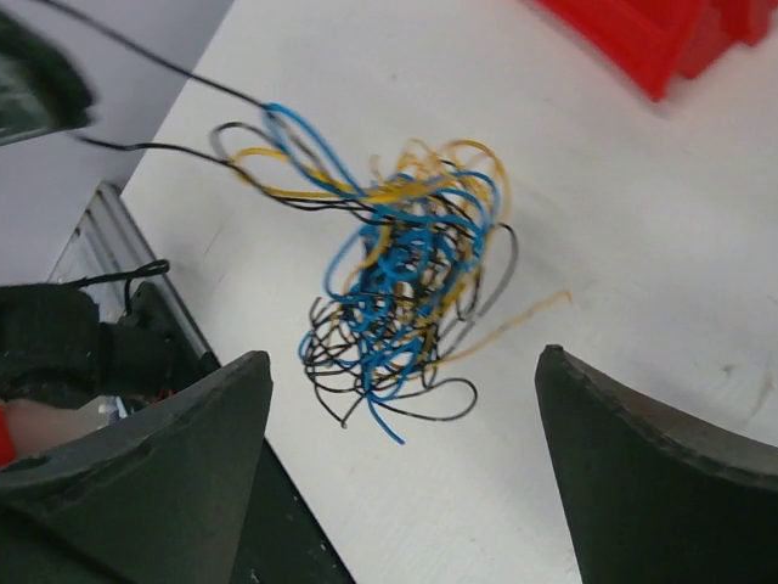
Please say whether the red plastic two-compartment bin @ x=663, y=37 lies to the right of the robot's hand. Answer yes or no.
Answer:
yes
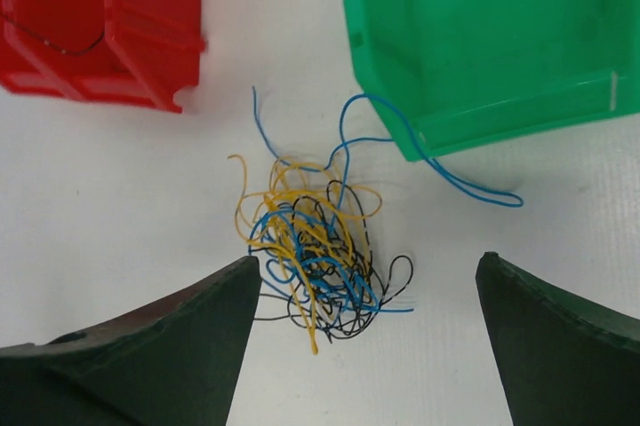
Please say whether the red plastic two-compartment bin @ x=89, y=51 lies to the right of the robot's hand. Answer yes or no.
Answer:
no
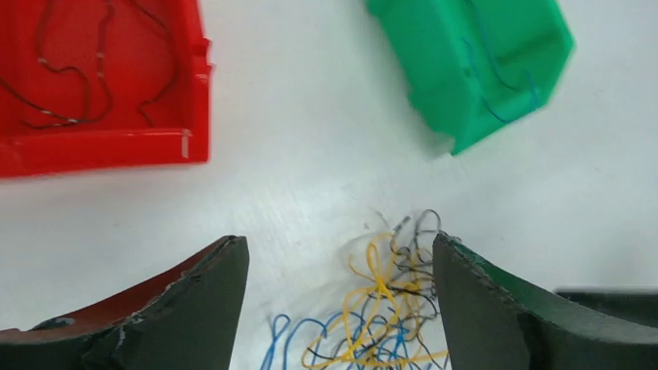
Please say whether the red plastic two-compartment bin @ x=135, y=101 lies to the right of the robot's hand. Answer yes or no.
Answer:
no
